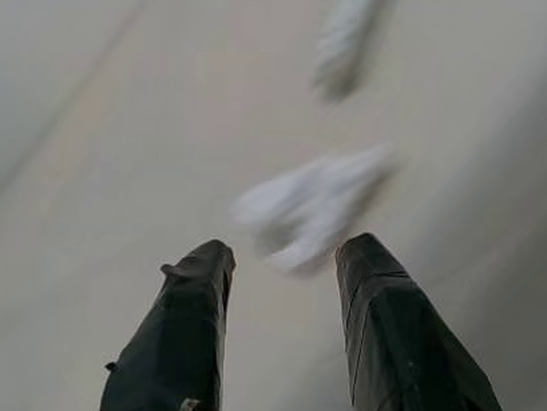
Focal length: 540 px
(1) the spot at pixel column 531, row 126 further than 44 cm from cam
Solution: nope
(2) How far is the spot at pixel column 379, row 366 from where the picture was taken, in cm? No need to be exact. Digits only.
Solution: 7
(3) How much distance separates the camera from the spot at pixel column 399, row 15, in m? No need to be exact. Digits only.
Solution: 0.31
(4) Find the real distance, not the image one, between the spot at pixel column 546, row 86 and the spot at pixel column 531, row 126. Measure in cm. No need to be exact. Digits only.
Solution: 2
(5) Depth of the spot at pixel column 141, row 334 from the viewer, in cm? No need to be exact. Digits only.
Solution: 7
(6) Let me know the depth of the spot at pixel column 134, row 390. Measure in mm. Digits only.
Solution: 67
